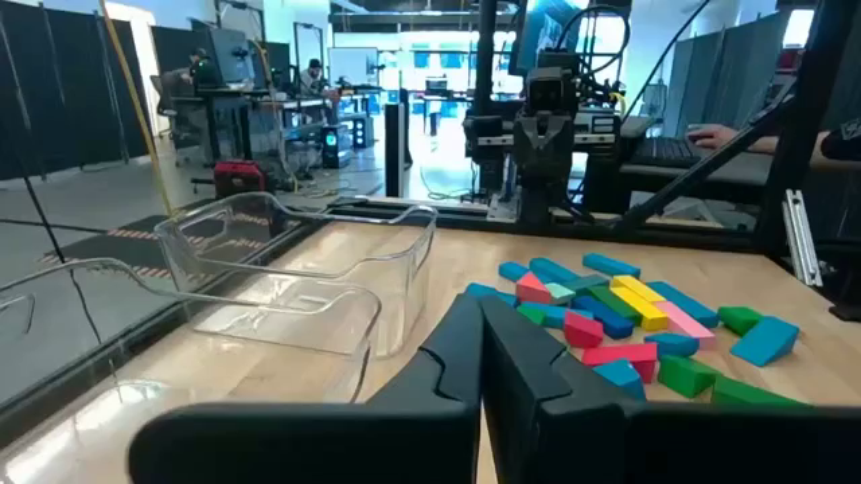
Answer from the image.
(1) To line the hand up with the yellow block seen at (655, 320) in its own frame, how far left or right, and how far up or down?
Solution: 21.7 cm right and 16.8 cm down.
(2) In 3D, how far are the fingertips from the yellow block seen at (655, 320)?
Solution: 40.5 cm.
